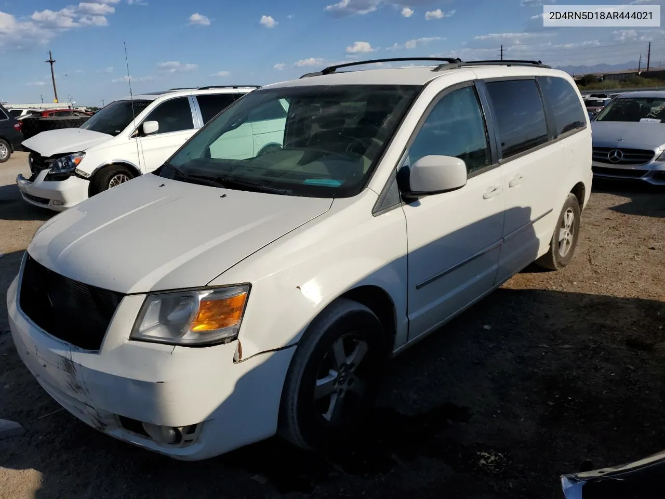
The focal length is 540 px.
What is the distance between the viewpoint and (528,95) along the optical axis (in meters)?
4.24

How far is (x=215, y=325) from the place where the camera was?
218 cm

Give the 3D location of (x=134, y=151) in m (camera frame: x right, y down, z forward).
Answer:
(-2.76, -1.37, 7.62)

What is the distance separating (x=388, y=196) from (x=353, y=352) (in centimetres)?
82

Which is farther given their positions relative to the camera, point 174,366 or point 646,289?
point 646,289

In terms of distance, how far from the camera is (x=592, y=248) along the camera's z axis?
598 centimetres

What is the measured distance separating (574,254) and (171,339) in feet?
15.8

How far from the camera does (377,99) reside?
128 inches

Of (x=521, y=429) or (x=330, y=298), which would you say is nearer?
(x=330, y=298)

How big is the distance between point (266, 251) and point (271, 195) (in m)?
0.62

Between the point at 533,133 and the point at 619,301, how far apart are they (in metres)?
1.62

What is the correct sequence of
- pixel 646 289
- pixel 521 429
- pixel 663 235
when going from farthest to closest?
pixel 663 235, pixel 646 289, pixel 521 429

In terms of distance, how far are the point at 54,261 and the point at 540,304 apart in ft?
12.0

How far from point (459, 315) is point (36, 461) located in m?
2.83

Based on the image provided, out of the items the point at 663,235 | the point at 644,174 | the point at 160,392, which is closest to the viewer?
the point at 160,392

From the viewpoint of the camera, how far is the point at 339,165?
3.00m

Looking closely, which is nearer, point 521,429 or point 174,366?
point 174,366

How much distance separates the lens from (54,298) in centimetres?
252

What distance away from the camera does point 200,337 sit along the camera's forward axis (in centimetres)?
216

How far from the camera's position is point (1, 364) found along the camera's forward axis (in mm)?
3641

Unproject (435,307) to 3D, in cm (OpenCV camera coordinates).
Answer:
(62, 35, 327)

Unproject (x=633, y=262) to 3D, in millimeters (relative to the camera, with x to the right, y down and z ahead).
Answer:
(3021, 133, 5477)

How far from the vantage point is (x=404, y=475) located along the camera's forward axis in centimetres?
261
